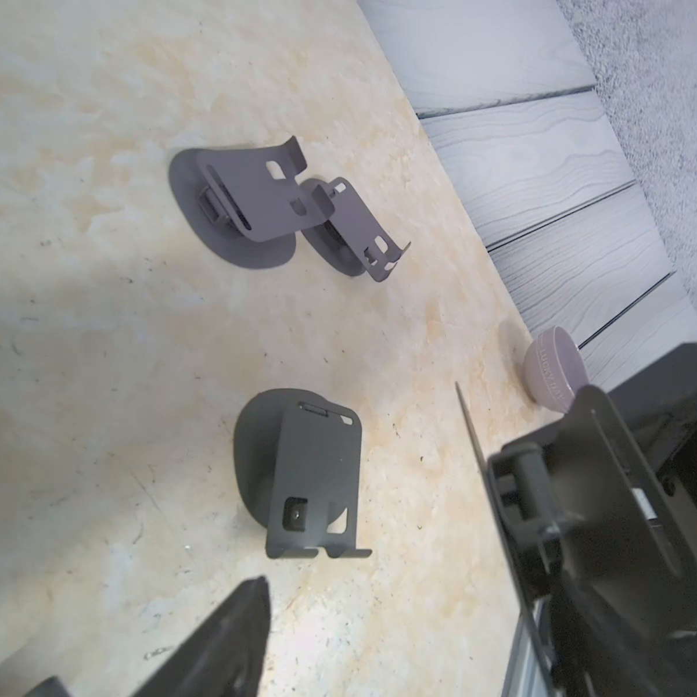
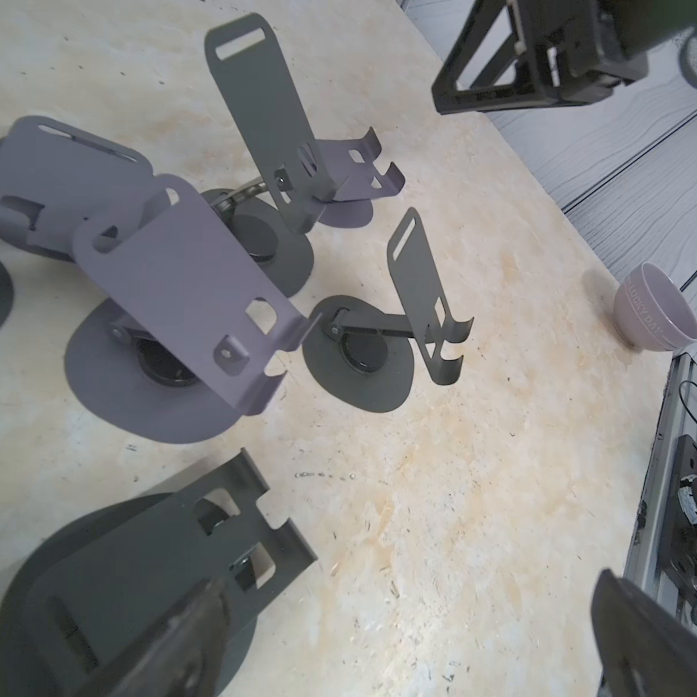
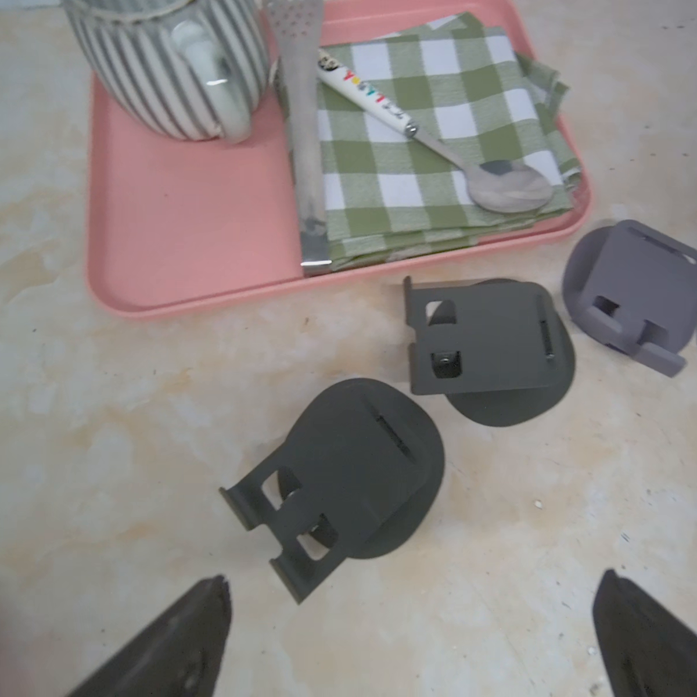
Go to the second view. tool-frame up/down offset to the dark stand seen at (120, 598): 3.9 centimetres down.
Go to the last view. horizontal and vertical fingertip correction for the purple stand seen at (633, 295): 12.9 centimetres to the right; 2.4 centimetres up.
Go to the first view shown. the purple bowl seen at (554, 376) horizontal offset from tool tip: 19.0 centimetres to the right.
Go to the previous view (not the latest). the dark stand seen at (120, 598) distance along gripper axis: 2.5 centimetres.
